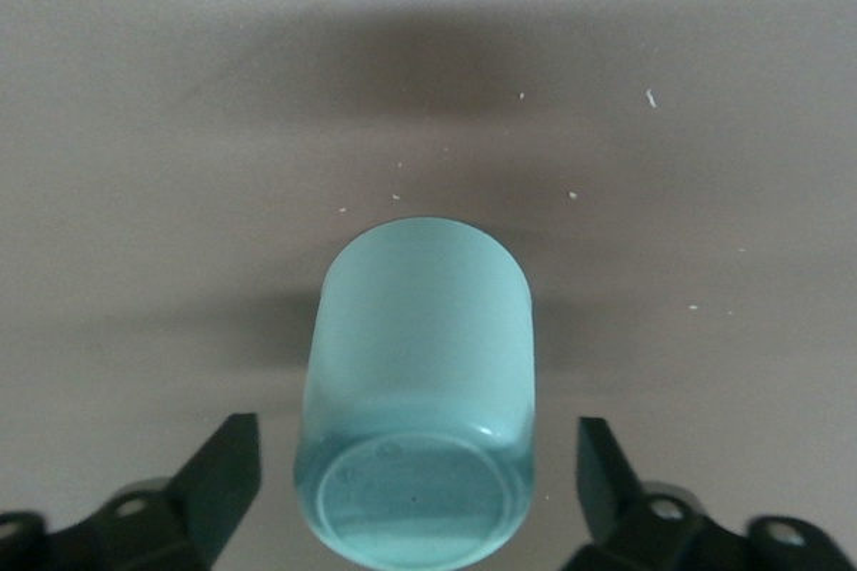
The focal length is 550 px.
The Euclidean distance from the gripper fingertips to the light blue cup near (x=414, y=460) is 4.6 centimeters.
